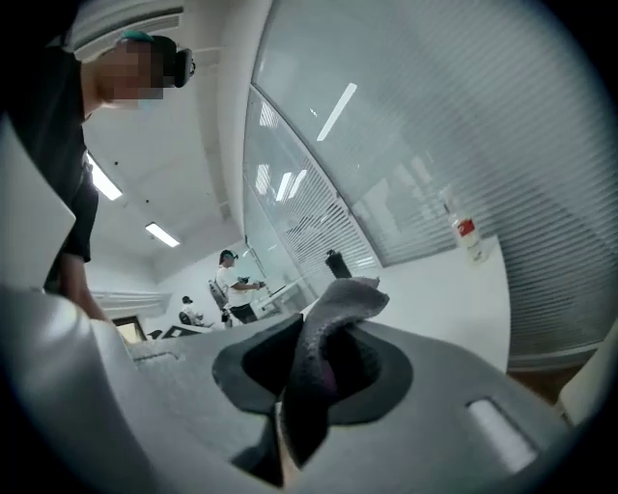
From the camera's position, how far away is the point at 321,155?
69.6cm

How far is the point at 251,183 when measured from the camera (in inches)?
66.65

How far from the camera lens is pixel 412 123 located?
328 mm

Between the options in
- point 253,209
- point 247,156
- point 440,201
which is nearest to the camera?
point 440,201

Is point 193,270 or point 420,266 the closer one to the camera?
point 420,266

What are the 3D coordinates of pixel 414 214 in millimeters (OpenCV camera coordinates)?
(392, -112, 475)

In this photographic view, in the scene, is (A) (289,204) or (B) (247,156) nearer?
(A) (289,204)

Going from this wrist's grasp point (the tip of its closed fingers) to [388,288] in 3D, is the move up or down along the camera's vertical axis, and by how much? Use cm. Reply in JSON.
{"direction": "down", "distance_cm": 10.5}

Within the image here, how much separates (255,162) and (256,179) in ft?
0.681

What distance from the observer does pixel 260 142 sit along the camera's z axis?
111.4cm

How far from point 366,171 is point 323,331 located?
0.634m

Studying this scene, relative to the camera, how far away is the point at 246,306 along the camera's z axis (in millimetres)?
1892

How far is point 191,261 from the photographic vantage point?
11.316 feet

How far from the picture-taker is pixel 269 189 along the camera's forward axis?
1365mm

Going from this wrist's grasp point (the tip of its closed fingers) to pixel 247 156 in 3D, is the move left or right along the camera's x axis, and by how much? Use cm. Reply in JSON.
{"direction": "left", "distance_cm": 71.7}

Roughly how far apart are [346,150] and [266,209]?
1.300 meters

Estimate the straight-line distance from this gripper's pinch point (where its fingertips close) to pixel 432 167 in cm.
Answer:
55.8

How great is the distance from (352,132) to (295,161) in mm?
466

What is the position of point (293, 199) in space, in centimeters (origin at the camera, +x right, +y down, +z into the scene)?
(-13.6, -35.4, 111.0)

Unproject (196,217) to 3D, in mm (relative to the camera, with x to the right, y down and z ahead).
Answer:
(-3120, -733, 3369)

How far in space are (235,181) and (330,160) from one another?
2231 millimetres

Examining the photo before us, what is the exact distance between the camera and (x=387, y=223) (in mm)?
584

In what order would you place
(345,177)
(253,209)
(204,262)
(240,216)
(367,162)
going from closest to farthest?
(367,162) < (345,177) < (253,209) < (240,216) < (204,262)

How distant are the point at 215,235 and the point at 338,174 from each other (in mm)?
4493

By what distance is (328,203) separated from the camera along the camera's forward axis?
815 mm

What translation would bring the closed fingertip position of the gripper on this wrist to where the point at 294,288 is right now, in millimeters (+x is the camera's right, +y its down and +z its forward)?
(-250, 633, 2113)
